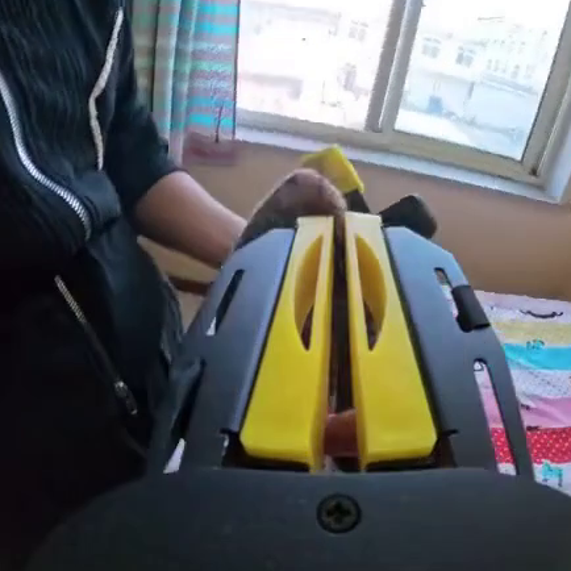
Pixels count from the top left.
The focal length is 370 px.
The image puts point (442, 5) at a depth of 1.2 metres.
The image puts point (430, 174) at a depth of 1.4 metres.
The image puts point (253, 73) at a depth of 1.4 metres.
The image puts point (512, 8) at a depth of 1.1 metres.
